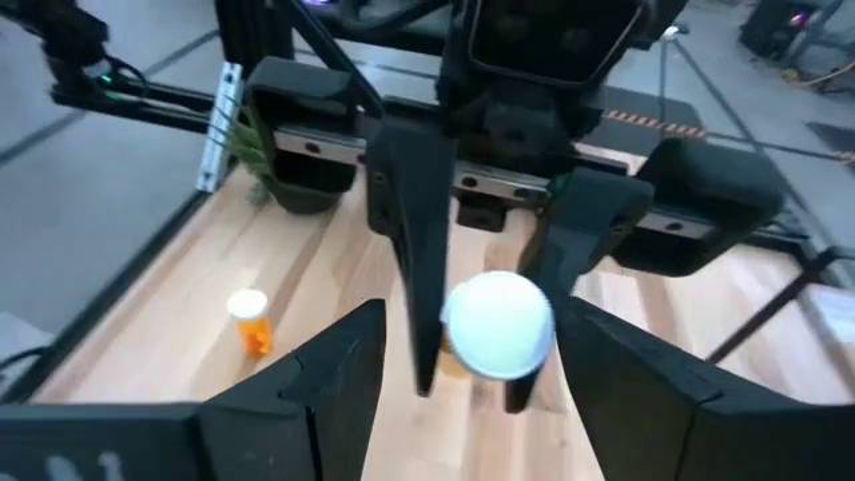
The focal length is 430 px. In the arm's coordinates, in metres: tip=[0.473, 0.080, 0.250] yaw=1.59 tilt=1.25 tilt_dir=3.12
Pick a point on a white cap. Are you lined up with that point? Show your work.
White cap: pixel (497, 309)
Where the gripper would land if it went straight down: (476, 316)
Offset right in the picture ≈ 0.004 m
Offset up in the picture ≈ -0.001 m
Picture right, in the arm's axes = (cos(yaw), sin(yaw)) = (cos(1.59), sin(1.59)) = (-0.019, 1.000)
Picture up, in the arm's axes = (-sin(yaw), cos(yaw)) = (-1.000, -0.019)
Move = offset right · picture right + offset up · picture up = 0.004 · (-0.019, 1.000) + (-0.001) · (-1.000, -0.019) = (0.001, 0.004) m
Target = tip + move = (0.473, 0.080) + (0.001, 0.004) = (0.474, 0.084) m
Length of the move = √(0.001² + 0.004²) = 0.004 m
Lined up (within 0.02 m)? 0.004 < 0.02, so yes
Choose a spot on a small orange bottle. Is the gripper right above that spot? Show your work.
Small orange bottle: pixel (247, 301)
Where the gripper would land if it went straight down: (476, 316)
Offset right in the picture ≈ -0.131 m
Offset up in the picture ≈ 0.153 m
Picture right, in the arm's axes = (cos(yaw), sin(yaw)) = (cos(1.59), sin(1.59)) = (-0.019, 1.000)
Picture up, in the arm's axes = (-sin(yaw), cos(yaw)) = (-1.000, -0.019)
Move = offset right · picture right + offset up · picture up = -0.131 · (-0.019, 1.000) + 0.153 · (-1.000, -0.019) = (-0.151, -0.134) m
Target = tip + move = (0.473, 0.080) + (-0.151, -0.134) = (0.322, -0.054) m
Length of the move = √((-0.151)² + (-0.134)²) = 0.202 m
Lined up (within 0.02 m)? 0.202 ≥ 0.02, so no
